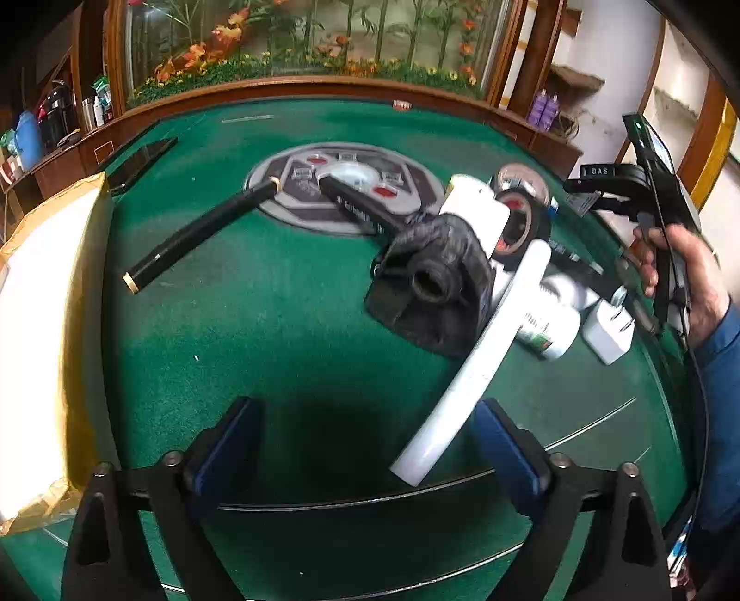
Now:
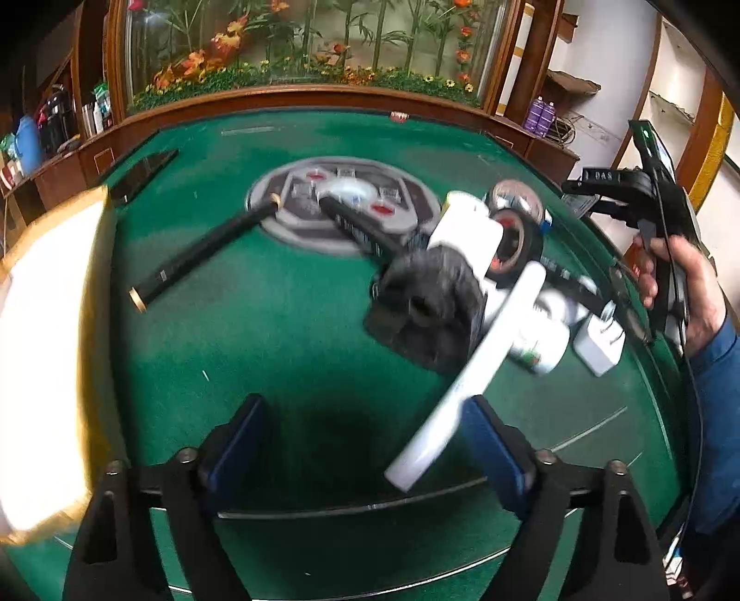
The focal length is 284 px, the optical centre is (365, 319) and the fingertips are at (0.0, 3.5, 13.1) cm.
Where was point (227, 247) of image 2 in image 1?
[226, 229]
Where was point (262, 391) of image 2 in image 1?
[257, 381]
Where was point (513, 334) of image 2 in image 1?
[521, 315]
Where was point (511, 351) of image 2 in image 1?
[520, 334]
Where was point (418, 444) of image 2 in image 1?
[425, 436]
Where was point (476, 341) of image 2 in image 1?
[485, 321]
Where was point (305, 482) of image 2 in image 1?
[302, 477]
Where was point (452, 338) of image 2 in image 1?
[458, 317]
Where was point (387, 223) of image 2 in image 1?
[390, 205]
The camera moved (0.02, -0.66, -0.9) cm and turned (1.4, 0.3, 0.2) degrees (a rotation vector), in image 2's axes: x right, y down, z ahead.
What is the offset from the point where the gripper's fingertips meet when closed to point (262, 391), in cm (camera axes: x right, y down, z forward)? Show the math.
Match in image 1: (257, 381)
Lens distortion: small
Without the rotation = (257, 381) rotated by (-1.4, -0.3, -0.2) degrees = (255, 389)
Disparity in x = 255 - 262 = -7 px, too small to triangulate
Depth: about 13.6 cm
Right of the camera: about -5.3 cm
Down from the camera: about 3.7 cm
From the fingertips = (right, down, depth) - fingertips = (-5.3, 3.7, 13.6) - (0.0, 3.5, 13.1) = (-5.3, 0.2, 0.5) cm
Is that point where the fingertips would close? no
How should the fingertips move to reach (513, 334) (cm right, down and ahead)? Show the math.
Match in image 1: (521, 315)
Lens distortion: too large to triangulate
Depth: about 13.4 cm
Right of the camera: about 7.7 cm
Down from the camera: about 0.8 cm
From the fingertips = (right, down, depth) - fingertips = (7.7, 0.8, 13.4) - (0.0, 3.5, 13.1) = (7.7, -2.7, 0.3) cm
Is that point where the fingertips would close? no
